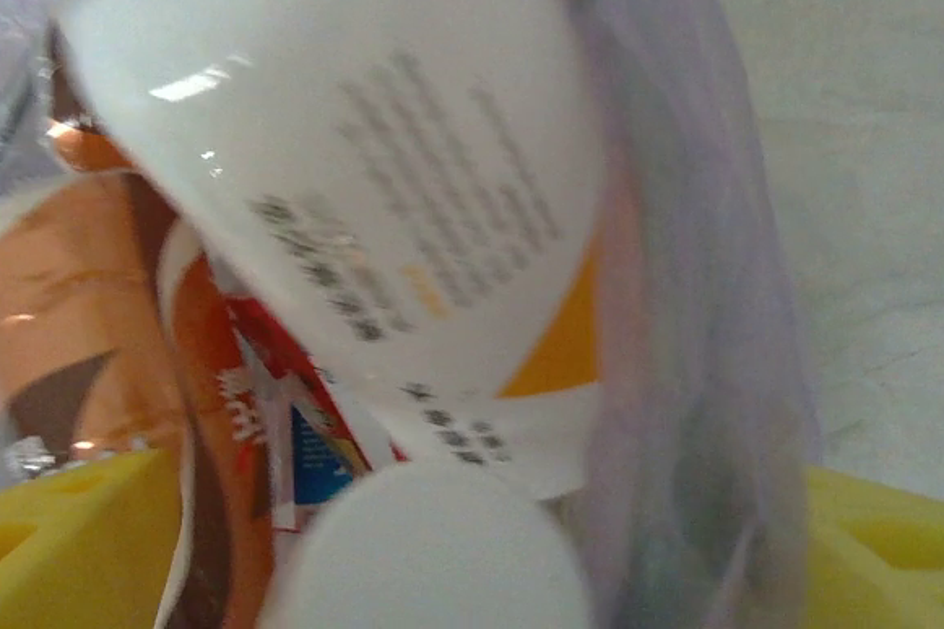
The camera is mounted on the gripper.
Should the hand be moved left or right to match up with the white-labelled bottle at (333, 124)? left
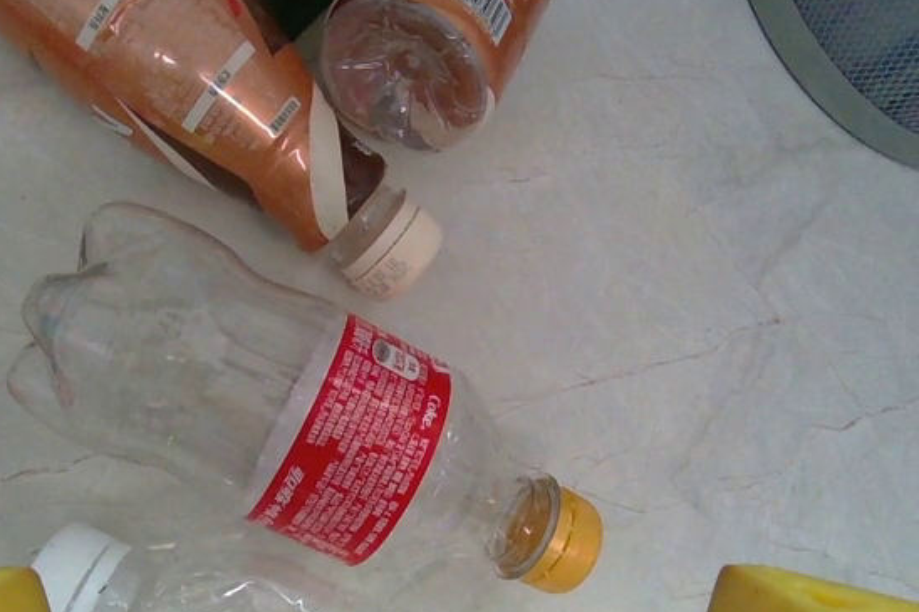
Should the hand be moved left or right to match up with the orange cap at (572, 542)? right
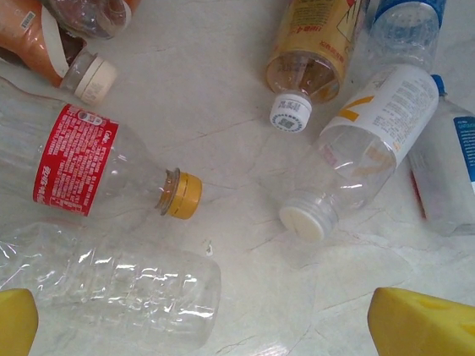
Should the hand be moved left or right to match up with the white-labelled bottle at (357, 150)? right
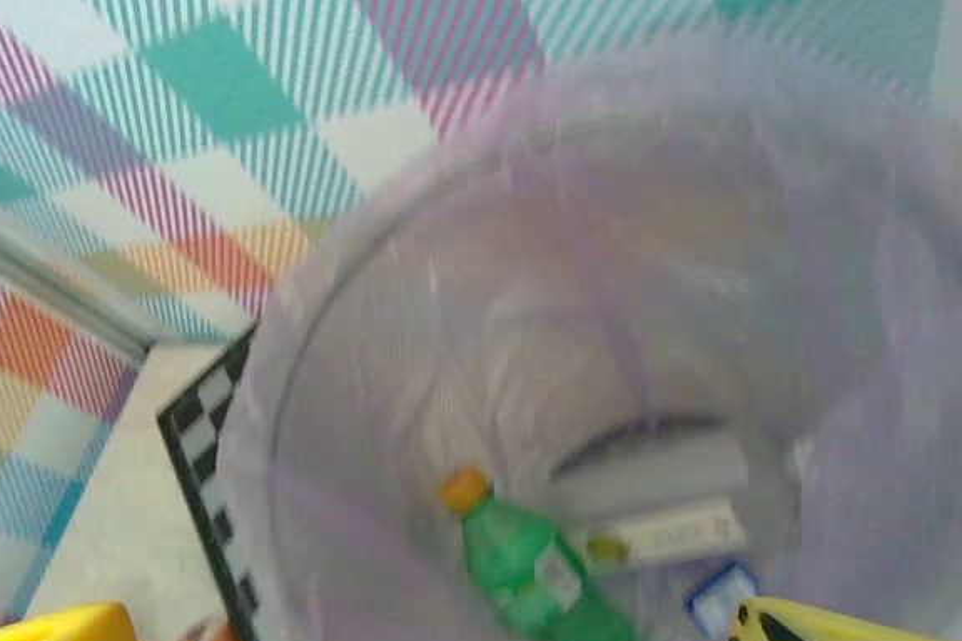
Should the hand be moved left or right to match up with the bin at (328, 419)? left
